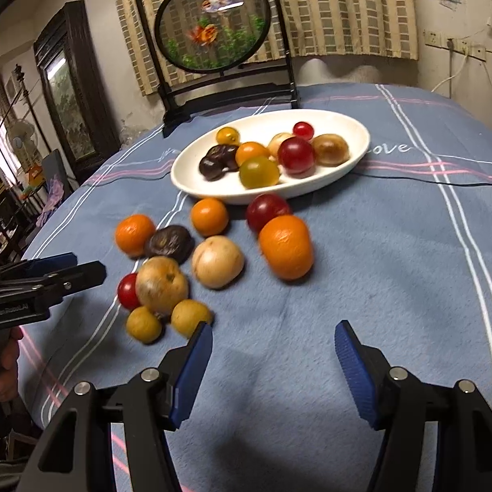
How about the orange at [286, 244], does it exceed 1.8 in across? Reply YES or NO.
NO.
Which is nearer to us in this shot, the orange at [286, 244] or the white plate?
The orange.
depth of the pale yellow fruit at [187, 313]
6 in.
